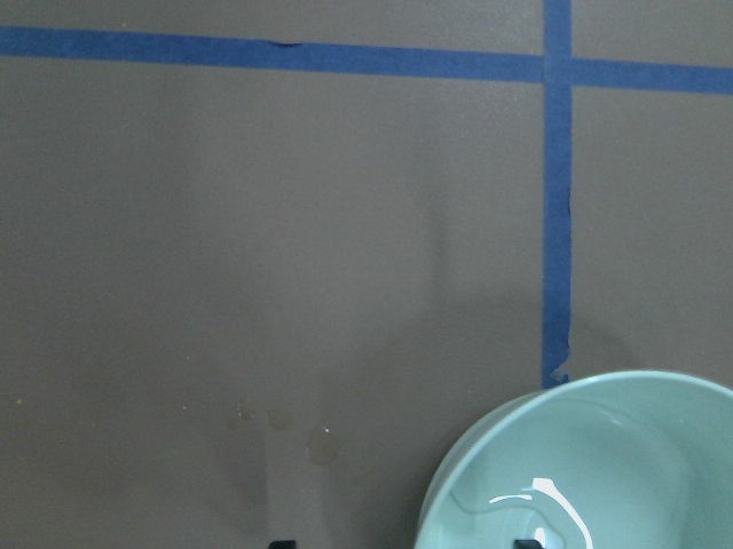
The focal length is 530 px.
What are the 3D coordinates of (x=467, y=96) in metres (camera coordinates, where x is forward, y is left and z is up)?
(0.184, -0.035, 0.062)

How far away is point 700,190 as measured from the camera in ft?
0.614

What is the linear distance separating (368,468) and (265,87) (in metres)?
0.132

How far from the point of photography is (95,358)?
6.73 inches

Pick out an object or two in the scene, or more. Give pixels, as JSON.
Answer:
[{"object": "water", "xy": [538, 495]}]

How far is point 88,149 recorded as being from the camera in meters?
0.174

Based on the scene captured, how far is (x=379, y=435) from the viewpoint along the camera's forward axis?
17.6cm

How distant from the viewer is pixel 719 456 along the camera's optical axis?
157 mm

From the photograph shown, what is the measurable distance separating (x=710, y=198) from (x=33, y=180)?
0.756 ft

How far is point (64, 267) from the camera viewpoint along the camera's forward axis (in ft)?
0.564

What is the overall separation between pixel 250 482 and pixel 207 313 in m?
0.056

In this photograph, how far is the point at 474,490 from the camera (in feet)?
0.563

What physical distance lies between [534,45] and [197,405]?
168 mm

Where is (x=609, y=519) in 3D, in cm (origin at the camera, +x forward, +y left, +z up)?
(17.5, -8.1, -8.1)

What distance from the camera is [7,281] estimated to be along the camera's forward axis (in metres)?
0.170
